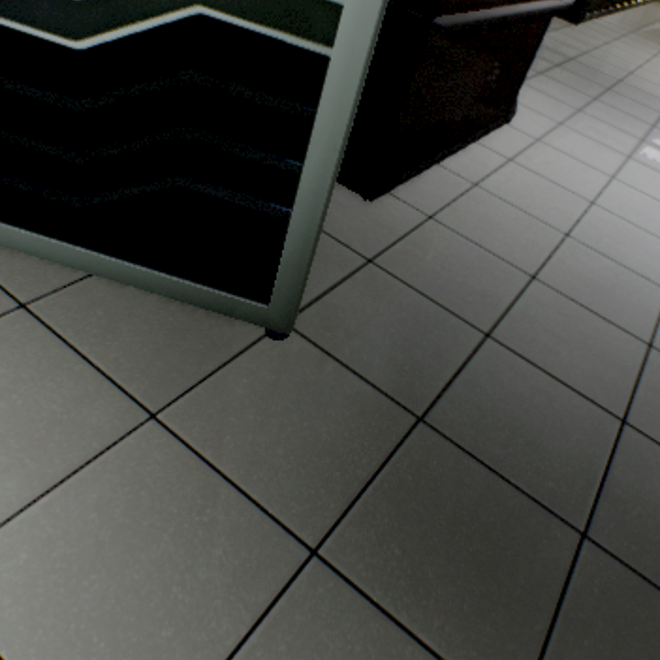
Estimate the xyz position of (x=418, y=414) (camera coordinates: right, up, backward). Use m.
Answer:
(0.26, -0.23, -1.73)

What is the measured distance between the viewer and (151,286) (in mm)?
1784

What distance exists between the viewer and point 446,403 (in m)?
1.78

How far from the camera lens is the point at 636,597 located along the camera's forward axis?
148 centimetres

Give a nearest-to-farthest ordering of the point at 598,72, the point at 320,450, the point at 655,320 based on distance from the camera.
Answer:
the point at 320,450 < the point at 655,320 < the point at 598,72

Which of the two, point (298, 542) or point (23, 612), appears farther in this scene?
point (298, 542)

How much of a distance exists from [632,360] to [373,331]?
39.2 inches

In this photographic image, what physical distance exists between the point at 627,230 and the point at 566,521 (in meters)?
1.90

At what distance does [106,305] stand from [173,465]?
551 millimetres

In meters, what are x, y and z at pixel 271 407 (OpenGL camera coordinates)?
(-0.15, -0.19, -1.63)

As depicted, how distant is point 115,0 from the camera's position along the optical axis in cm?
126

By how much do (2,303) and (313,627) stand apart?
1.13m

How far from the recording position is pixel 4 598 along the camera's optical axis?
119 cm

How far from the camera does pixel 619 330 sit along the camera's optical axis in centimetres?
227

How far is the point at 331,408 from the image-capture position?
1667 mm

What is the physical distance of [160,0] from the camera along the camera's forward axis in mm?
1243

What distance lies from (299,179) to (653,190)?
9.30ft

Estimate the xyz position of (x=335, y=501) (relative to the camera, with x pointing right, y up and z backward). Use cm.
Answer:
(2, -39, -148)

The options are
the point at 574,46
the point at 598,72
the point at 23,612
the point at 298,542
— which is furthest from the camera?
the point at 574,46

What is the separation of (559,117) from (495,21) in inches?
75.8

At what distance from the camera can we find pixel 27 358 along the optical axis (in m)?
1.56

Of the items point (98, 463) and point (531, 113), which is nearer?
point (98, 463)

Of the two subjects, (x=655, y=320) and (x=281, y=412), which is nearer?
(x=281, y=412)
